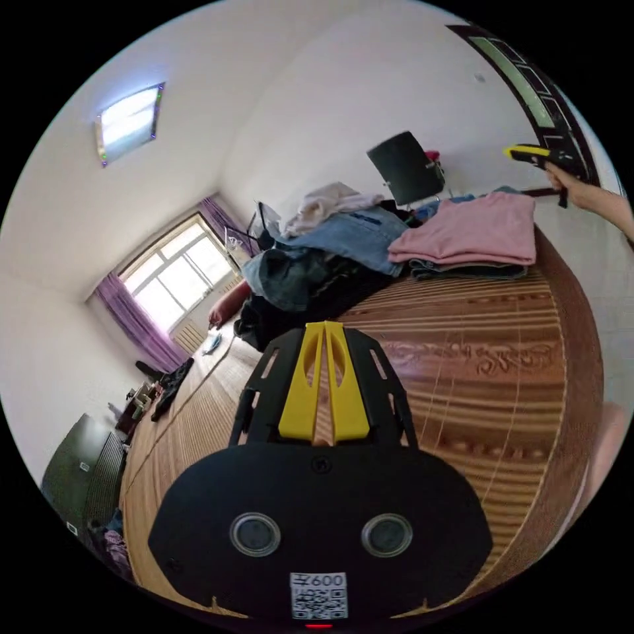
The estimated distance from the surface at (222, 282) to the surface at (189, 216) is 6.4 feet.
The surface at (189, 216) has a depth from the camera of 11.6 feet.
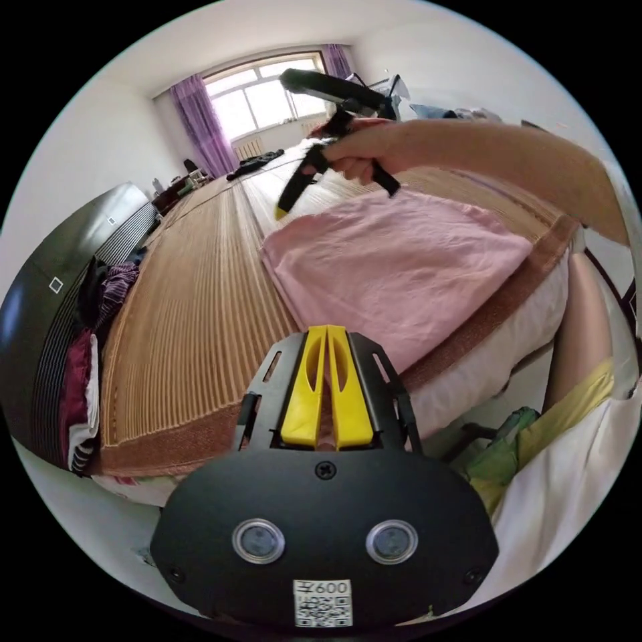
The estimated distance from the surface at (242, 212) to the surface at (408, 332) is 2.4 feet.
The surface at (419, 207) has a depth from the camera of 1.2 feet.
